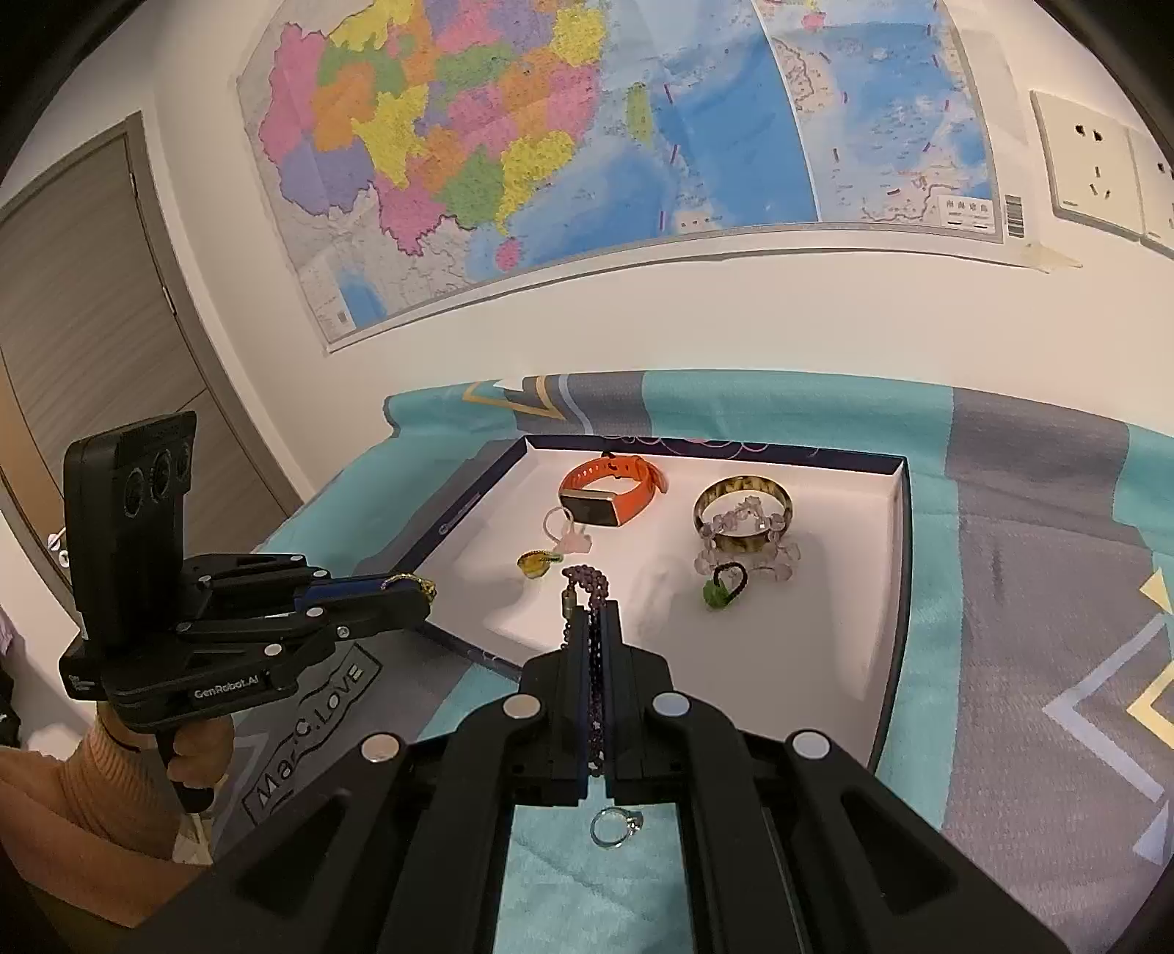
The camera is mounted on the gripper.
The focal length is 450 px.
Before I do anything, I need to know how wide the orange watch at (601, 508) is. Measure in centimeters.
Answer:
6.5 cm.
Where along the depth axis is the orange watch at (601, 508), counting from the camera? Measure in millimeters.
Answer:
291 mm.
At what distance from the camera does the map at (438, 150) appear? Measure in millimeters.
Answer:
318 mm.
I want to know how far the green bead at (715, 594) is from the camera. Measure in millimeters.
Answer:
220 mm.
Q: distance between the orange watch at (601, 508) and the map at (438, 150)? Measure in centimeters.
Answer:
38.2 cm.
